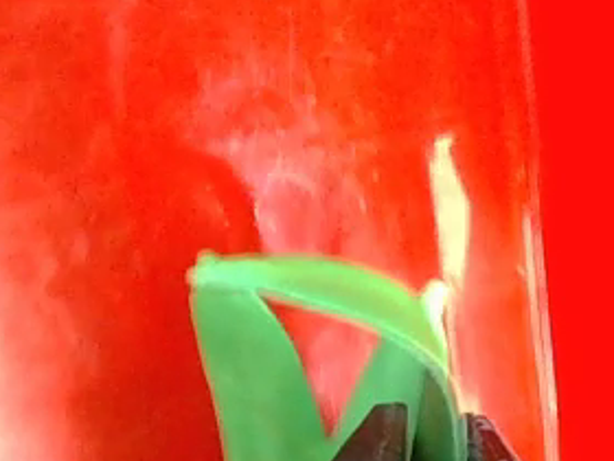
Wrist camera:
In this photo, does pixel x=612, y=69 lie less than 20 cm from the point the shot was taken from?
yes
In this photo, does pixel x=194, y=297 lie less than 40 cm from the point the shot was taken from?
yes
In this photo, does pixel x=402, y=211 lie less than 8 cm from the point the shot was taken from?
no
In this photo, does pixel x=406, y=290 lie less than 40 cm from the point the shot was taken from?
yes
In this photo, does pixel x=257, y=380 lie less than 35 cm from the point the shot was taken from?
yes
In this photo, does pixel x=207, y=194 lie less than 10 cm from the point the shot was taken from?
no
